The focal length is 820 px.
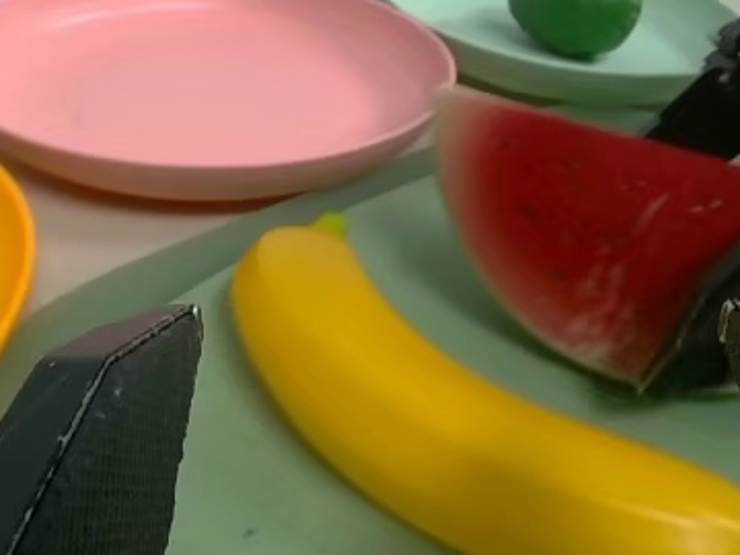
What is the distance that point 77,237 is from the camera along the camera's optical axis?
0.818 ft

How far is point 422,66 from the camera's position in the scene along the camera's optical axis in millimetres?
342

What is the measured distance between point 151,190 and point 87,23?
168mm

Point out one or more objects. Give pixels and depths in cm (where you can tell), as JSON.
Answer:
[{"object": "pink plate", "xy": [188, 72]}, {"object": "banana", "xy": [494, 453], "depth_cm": 15.8}, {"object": "wedge", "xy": [597, 247], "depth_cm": 18.9}]

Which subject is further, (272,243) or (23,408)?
(272,243)

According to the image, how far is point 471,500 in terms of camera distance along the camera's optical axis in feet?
0.50

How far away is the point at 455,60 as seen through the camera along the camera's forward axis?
0.36 m

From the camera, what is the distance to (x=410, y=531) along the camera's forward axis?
0.17 m

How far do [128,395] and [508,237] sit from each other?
0.14m

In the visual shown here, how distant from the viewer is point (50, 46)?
0.35 metres

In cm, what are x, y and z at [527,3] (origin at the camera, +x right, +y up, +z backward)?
(7.6, 13.3, -38.6)

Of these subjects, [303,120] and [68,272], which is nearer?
[68,272]

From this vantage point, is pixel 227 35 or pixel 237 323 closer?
pixel 237 323

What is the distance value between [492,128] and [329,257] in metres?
0.05

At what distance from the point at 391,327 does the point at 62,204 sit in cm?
13.3

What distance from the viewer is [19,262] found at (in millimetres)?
214

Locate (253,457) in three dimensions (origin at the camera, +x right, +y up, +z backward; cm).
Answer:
(-2.6, -4.0, -18.1)

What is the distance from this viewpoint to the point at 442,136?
0.688ft
